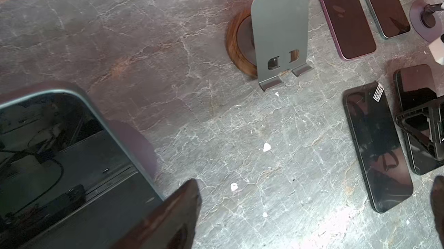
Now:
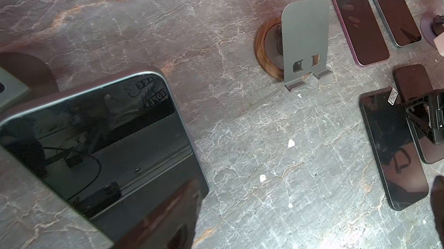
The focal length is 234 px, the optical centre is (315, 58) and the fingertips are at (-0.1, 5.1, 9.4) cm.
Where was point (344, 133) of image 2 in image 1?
[326, 133]
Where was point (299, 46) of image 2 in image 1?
[273, 41]
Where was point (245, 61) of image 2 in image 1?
[215, 57]
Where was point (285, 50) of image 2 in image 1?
[257, 46]
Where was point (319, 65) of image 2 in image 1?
[298, 61]
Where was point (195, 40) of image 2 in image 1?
[155, 34]
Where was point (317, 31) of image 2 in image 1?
[295, 24]
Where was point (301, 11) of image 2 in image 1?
[275, 2]
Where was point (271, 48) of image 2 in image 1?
[245, 41]
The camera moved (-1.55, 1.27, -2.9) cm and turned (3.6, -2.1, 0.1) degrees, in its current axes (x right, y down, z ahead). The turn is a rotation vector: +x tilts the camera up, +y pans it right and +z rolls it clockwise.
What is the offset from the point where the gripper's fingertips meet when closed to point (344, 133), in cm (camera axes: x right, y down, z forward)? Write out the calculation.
In image 1: (326, 133)
Lens distortion: small
With the camera's turn undone = (326, 133) rotated by (-3.6, 2.1, -0.1) degrees = (335, 150)
Shift in y = 150 - 133 = 17 px
Pixels from centre = 150 - 58 = 92 px
Depth = (focal length * move down - pixels from centre * move ahead) / shift = (234 * 1.27 - 92 * (-2.9)) / 17 = (297.18 - (-266.8)) / 17 = 563.98 / 17 = 33.2 cm
Right of the camera ~ 4.1 cm
Down from the camera ~ 10.0 cm
From the fingertips = (right, down, depth) - fingertips = (4.1, 10.0, 33.2) - (-0.1, 5.1, 9.4) = (4.2, 4.9, 23.8) cm
Is that point where the fingertips would close? no
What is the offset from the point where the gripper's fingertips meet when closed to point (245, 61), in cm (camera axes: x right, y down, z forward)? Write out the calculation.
In image 1: (215, 57)
Lens distortion: small
With the camera's turn undone = (215, 57) rotated by (-3.6, 2.1, -0.1) degrees = (225, 72)
Shift in x = 225 - 245 = -20 px
Pixels from centre = 225 - 315 = -90 px
Depth = (focal length * move right - pixels from centre * move ahead) / shift = (234 * (-1.55) - (-90) * (-2.9)) / (-20) = (-362.7 - 261) / (-20) = -623.7 / (-20) = 31.2 cm
Right of the camera = (x - centre x) * depth / focal length = (245 - 315) * 31.2 / 234 = -9.3 cm
Down from the camera = (y - centre y) * depth / focal length = (61 - 58) * 31.2 / 234 = 0.4 cm
From the fingertips = (right, down, depth) - fingertips = (-9.3, 0.4, 31.2) - (-0.1, 5.1, 9.4) = (-9.2, -4.7, 21.8) cm
Is that point where the fingertips would close? no
